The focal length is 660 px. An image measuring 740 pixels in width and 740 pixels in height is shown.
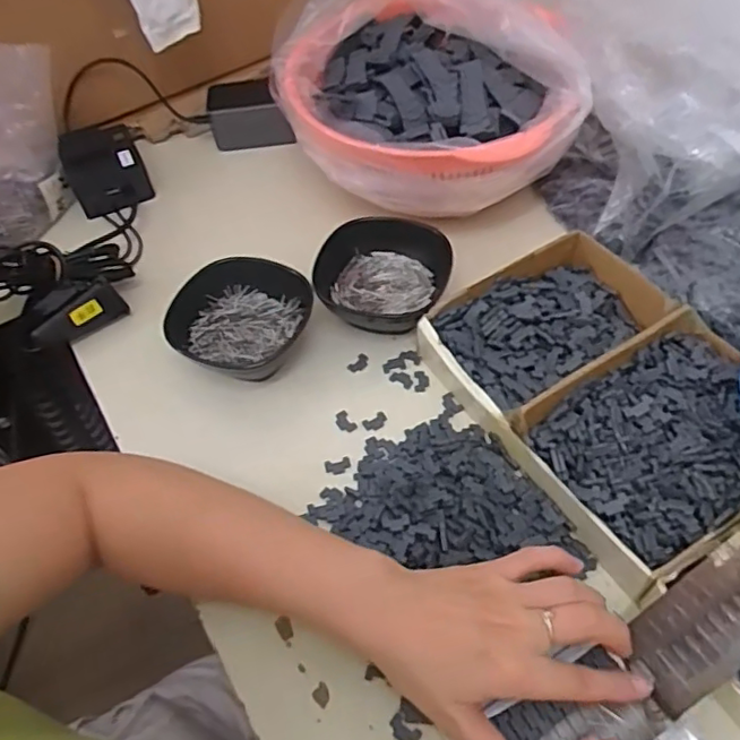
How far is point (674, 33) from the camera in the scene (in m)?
0.517

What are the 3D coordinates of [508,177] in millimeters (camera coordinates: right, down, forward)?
(112, -155, 533)

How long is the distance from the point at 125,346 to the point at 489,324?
30.8 centimetres

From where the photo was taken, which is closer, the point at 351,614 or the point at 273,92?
the point at 351,614

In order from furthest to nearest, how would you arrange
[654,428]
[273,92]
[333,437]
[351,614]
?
1. [273,92]
2. [333,437]
3. [654,428]
4. [351,614]

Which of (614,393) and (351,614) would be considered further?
(614,393)

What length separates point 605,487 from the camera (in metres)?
0.420

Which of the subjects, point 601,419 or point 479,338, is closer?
point 601,419

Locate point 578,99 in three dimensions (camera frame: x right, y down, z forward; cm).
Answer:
(16.6, -21.5, 52.5)

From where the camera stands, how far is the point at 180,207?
2.268 feet

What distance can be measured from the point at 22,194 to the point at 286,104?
0.890ft

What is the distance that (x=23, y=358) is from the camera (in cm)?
81.7

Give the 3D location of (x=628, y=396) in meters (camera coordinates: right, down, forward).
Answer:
(0.173, 0.018, 0.445)

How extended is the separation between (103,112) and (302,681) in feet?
2.002

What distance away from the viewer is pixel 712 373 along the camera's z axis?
45.7 cm

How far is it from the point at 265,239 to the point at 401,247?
0.187m

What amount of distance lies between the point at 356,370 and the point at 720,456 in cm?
26.3

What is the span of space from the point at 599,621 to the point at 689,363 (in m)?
0.208

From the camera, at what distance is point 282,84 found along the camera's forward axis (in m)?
0.578

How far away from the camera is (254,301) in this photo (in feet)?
1.816

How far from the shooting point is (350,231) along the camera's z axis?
564 mm

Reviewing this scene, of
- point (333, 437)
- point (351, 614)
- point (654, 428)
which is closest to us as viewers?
point (351, 614)

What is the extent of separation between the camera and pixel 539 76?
55.8cm
